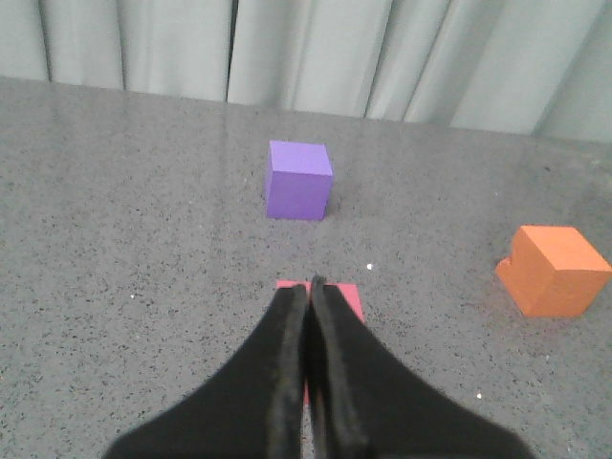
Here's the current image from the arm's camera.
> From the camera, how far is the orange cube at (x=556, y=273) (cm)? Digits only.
39.8
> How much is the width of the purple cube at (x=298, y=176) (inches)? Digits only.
2.6
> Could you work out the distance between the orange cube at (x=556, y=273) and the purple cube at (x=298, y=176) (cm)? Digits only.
24.2
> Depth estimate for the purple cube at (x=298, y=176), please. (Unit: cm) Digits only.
46.0
